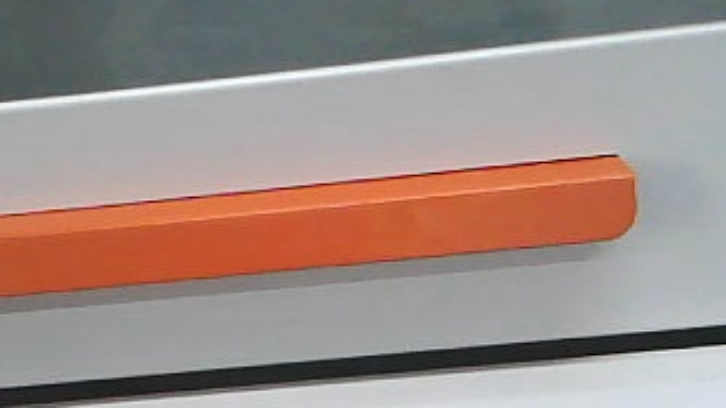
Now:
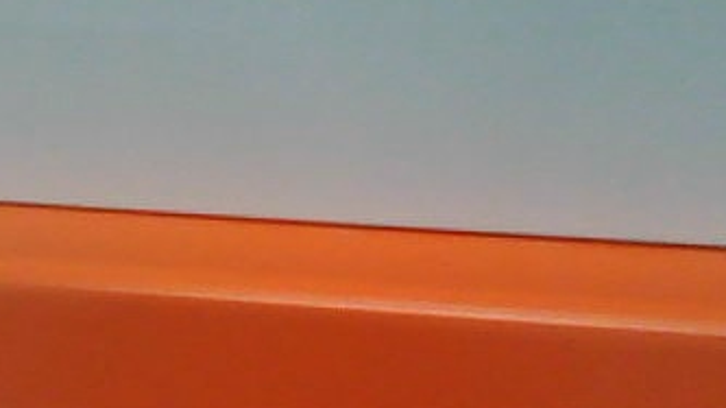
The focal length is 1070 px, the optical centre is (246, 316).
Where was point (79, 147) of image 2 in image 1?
[60, 176]
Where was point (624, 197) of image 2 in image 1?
[274, 165]
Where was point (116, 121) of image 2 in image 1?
[74, 164]
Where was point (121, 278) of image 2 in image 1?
[85, 220]
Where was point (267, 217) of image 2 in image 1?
[140, 194]
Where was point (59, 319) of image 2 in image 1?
[64, 239]
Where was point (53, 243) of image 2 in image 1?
[56, 214]
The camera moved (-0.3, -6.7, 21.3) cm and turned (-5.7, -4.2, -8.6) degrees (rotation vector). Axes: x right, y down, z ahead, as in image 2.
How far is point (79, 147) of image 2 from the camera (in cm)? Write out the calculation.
Same point in image 1: (60, 176)
Lens distortion: small
Without the rotation = (60, 176) rotated by (5.7, 4.2, 8.6) degrees = (168, 47)
Disparity in y = 47 − 147 = -100 px
Pixels from centre = 47 − 316 = -269 px
Depth = (focal length × move down − pixels from centre × move ahead) / disparity = (1070 × (-6.7) − (-269) × 21.3) / (-100) = (-7169 − (-5729.7)) / (-100) = -1439.3 / (-100) = 14.4 cm
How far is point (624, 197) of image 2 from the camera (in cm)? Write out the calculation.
Same point in image 1: (274, 165)
Lens distortion: small
Without the rotation = (274, 165) rotated by (5.7, 4.2, 8.6) degrees = (385, 66)
Disparity in x = 385 − 624 = -239 px
Pixels from centre = 385 − 246 = 139 px
Depth = (focal length × move right − pixels from centre × move ahead) / disparity = (1070 × (-0.3) − 139 × 21.3) / (-239) = (-321 − 2960.7) / (-239) = -3281.7 / (-239) = 13.7 cm
